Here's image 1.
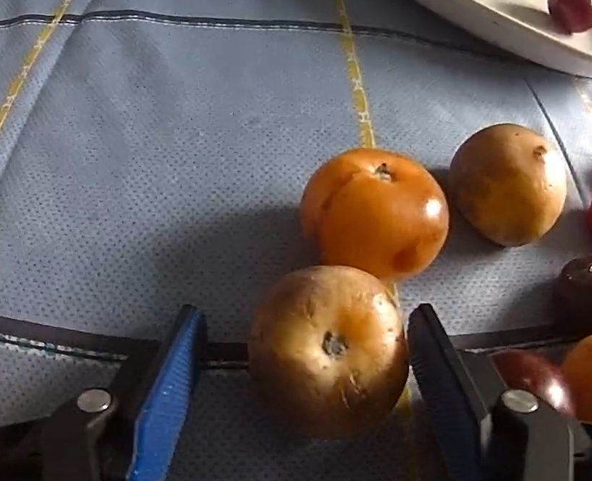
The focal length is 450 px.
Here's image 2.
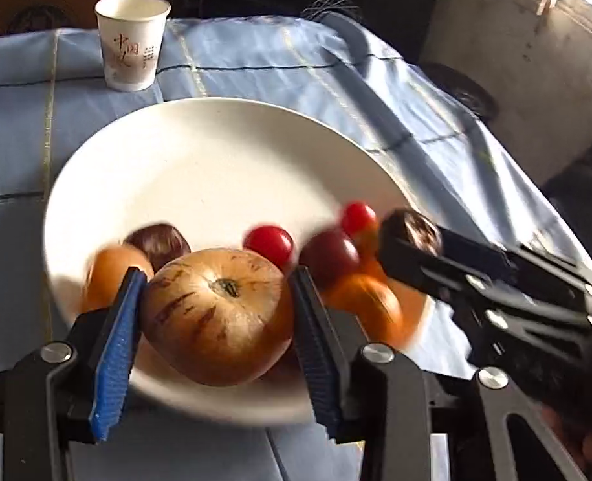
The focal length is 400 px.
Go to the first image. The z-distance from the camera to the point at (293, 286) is 11 cm.
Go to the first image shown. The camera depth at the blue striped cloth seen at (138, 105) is 17 cm.
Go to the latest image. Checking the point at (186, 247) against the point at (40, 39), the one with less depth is the point at (186, 247).
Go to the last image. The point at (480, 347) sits 13 cm from the camera.
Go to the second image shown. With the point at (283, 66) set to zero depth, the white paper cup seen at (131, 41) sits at -16 cm.
